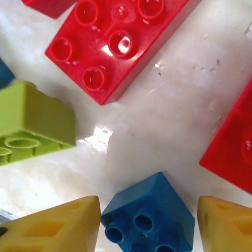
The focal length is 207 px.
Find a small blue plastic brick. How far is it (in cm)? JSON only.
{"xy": [151, 205], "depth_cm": 8.6}
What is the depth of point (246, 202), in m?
0.101
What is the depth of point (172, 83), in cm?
9.4
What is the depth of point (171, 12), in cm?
7.1
